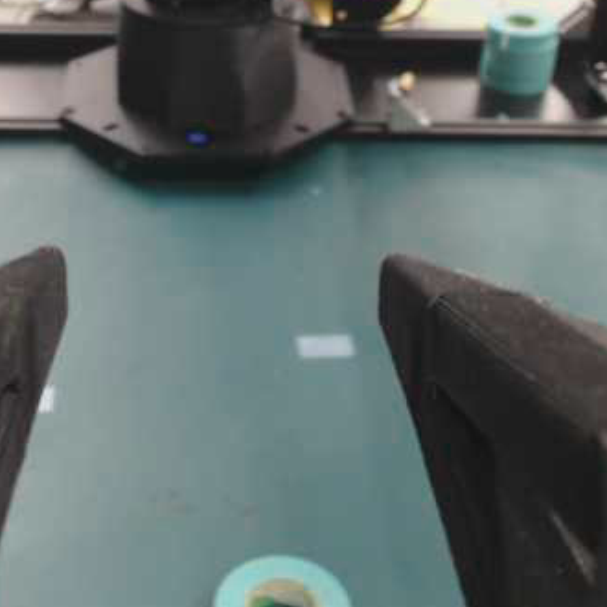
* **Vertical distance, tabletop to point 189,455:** 0 cm
